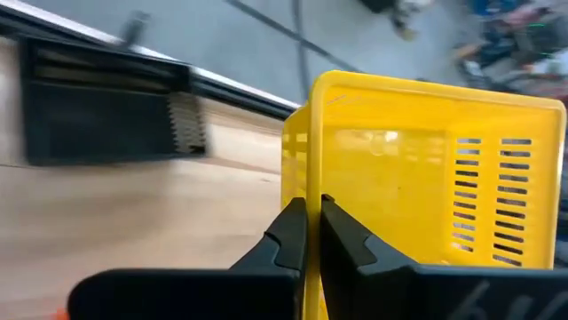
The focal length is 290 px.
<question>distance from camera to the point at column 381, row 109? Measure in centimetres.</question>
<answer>14.5 cm</answer>
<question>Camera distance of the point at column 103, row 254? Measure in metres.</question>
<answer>0.263 m</answer>
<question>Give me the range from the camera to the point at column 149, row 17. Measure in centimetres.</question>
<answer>143.2 cm</answer>
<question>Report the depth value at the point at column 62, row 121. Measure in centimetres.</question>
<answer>27.5 cm</answer>
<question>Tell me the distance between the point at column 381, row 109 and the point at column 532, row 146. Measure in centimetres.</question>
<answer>9.9 cm</answer>
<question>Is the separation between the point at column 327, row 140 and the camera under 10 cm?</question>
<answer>no</answer>
